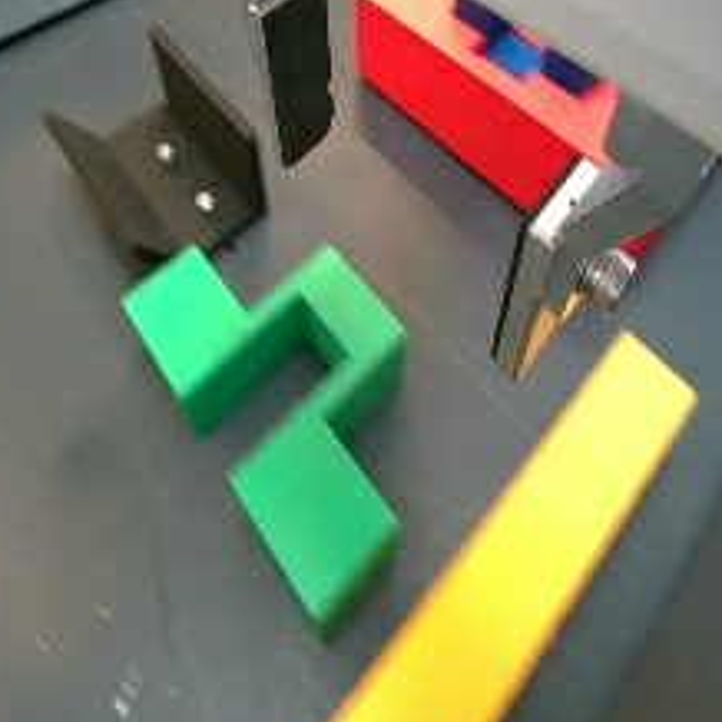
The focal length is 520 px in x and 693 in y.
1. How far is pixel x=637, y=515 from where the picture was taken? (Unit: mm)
about 247mm
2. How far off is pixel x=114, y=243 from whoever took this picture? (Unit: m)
about 0.329m
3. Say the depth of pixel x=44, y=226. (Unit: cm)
about 33.6cm
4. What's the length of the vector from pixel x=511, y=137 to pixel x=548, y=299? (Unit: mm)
about 221mm
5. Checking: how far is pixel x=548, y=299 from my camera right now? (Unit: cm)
about 11.7cm
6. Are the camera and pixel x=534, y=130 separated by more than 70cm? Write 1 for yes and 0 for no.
0
